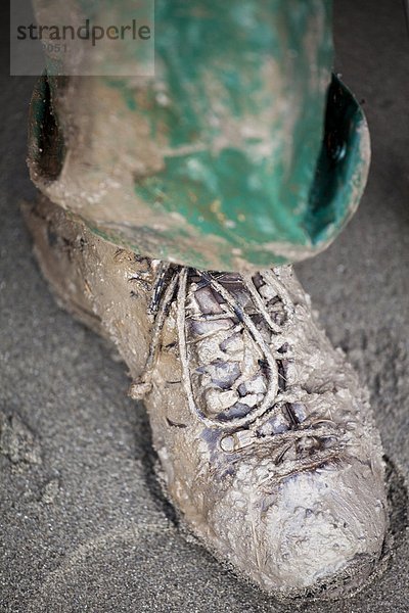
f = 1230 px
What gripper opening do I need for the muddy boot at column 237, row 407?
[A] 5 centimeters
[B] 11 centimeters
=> [B] 11 centimeters
